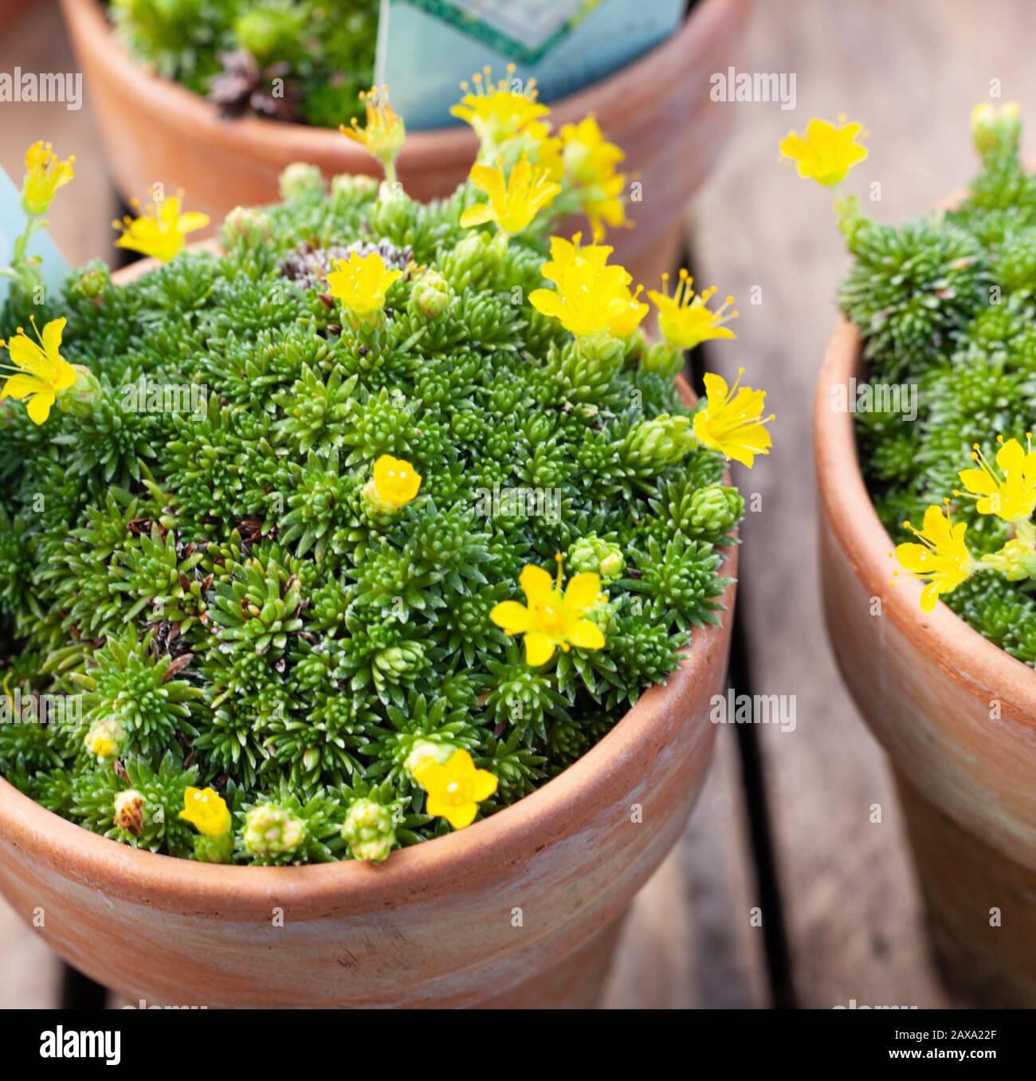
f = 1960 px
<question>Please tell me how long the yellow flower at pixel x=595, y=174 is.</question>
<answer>About 1.6 cm, I think.</answer>
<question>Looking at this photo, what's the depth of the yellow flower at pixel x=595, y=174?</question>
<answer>Around 28.2 cm.</answer>
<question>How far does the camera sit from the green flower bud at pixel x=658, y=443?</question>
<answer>It's 25.4 cm away.</answer>
